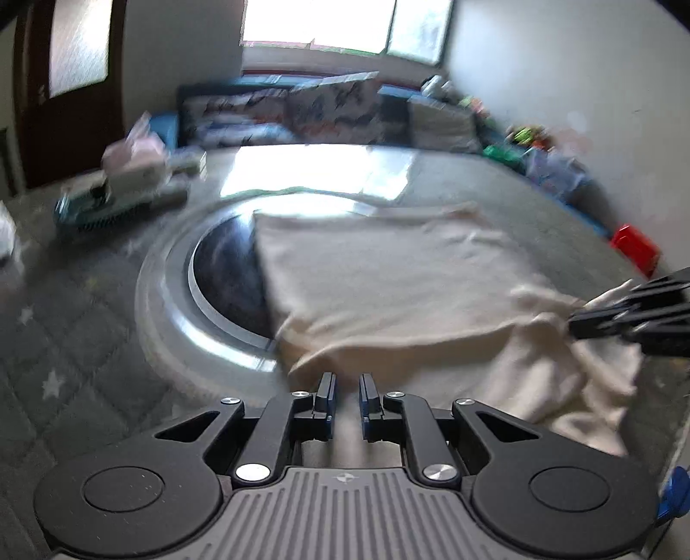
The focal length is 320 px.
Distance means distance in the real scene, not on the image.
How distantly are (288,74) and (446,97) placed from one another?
124.4cm

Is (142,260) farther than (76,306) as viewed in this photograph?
Yes

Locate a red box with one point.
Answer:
(634, 250)

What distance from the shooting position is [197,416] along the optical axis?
0.082 meters

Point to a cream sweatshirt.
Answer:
(388, 280)

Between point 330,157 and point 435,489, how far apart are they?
21.80 inches

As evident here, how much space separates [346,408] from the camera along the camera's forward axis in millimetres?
172

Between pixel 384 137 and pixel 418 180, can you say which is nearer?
pixel 418 180

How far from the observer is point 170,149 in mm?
1092

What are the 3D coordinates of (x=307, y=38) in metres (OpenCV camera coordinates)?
(-0.344, -2.289, 2.060)

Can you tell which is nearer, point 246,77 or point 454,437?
point 454,437

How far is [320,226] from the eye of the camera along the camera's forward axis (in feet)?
1.079

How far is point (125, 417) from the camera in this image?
148 mm

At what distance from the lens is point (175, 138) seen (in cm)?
126.7

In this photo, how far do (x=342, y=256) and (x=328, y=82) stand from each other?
1899mm

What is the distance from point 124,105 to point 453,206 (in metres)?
2.064

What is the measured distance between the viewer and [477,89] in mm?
2352

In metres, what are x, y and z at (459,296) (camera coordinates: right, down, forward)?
(0.099, -0.006, 0.272)

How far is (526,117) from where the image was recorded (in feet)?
6.577

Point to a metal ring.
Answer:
(173,310)
